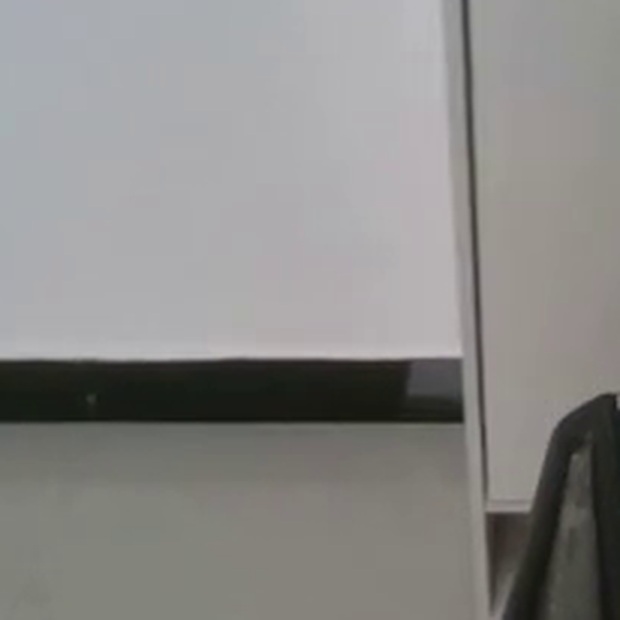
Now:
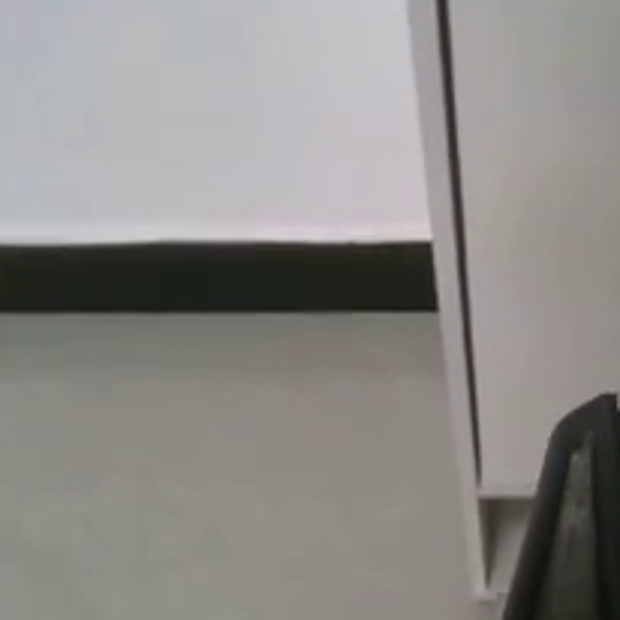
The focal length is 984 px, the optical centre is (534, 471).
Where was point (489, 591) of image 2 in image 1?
[491, 617]
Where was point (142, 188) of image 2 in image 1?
[224, 314]
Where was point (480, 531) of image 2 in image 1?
[485, 552]
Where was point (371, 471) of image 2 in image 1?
[398, 536]
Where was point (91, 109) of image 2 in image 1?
[193, 251]
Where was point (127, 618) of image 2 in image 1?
out of view
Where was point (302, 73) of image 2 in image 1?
[356, 223]
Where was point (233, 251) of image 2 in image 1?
[290, 366]
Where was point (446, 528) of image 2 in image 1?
[460, 578]
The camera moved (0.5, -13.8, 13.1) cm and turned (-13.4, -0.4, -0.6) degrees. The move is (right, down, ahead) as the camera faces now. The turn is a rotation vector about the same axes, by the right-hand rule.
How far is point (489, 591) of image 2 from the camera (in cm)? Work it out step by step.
Same point in image 1: (491, 617)
Lens distortion: small
Without the rotation = (491, 617) rotated by (13.4, 0.4, 0.6) degrees = (498, 385)
Parallax in y = 385 − 591 = -206 px
Pixels from centre = 385 − 471 = -86 px
Depth = (focal length × move down − pixels from centre × move ahead) ÷ parallax = (984 × (-13.8) − (-86) × 13.1) ÷ (-206) = (-13579.2 − (-1126.6)) ÷ (-206) = -12452.6 ÷ (-206) = 60.4 cm
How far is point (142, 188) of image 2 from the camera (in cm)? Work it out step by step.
Same point in image 1: (224, 314)
Lens distortion: small
Without the rotation = (224, 314) rotated by (13.4, 0.4, 0.6) degrees = (214, 61)
Parallax in y = 61 − 188 = -127 px
Pixels from centre = 61 − 471 = -410 px
Depth = (focal length × move down − pixels from centre × move ahead) ÷ parallax = (984 × (-13.8) − (-410) × 13.1) ÷ (-127) = (-13579.2 − (-5371)) ÷ (-127) = -8208.2 ÷ (-127) = 64.6 cm
